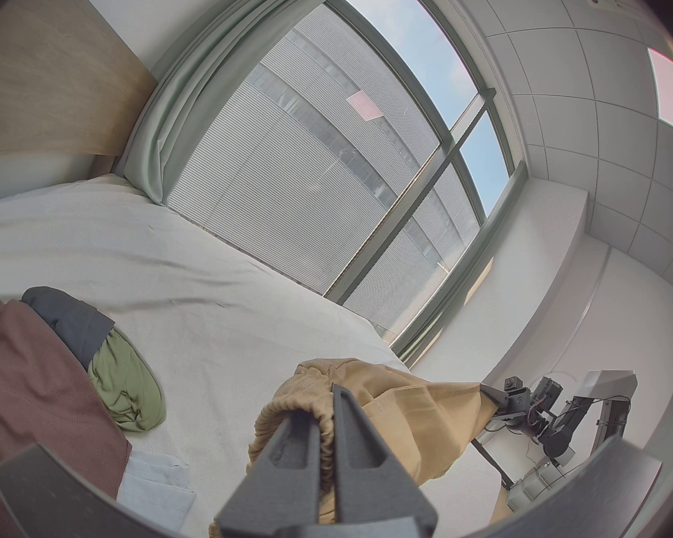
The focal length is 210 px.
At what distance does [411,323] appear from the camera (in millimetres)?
2046

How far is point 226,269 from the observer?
2.503 feet

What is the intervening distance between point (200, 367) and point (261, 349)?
0.641 feet

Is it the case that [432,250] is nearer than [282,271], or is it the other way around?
[282,271]

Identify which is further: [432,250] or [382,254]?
[432,250]

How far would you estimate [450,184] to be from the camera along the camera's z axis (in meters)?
1.717

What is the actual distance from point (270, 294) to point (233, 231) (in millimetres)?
551

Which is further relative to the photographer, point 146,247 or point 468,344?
point 468,344

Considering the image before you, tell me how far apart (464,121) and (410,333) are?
2071 millimetres

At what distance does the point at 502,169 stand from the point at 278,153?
99.07 inches

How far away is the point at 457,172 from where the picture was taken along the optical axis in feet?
5.633

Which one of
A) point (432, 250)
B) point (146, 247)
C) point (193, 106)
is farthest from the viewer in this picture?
point (432, 250)

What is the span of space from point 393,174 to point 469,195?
0.998 metres

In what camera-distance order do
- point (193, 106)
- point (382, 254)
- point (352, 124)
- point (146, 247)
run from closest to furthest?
1. point (146, 247)
2. point (193, 106)
3. point (352, 124)
4. point (382, 254)

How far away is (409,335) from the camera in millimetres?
2011

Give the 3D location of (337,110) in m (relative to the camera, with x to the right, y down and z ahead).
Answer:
(0.018, -1.001, 1.144)

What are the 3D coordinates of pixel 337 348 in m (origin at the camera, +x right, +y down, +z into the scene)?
(0.005, 0.330, 0.832)

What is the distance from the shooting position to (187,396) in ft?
0.831

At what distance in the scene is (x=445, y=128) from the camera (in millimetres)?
1468

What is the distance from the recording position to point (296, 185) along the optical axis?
1.239 metres

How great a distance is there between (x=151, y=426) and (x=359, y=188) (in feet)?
5.058

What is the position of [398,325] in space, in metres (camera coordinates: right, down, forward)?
(0.646, 0.579, 2.076)

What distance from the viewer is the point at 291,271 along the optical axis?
4.740ft
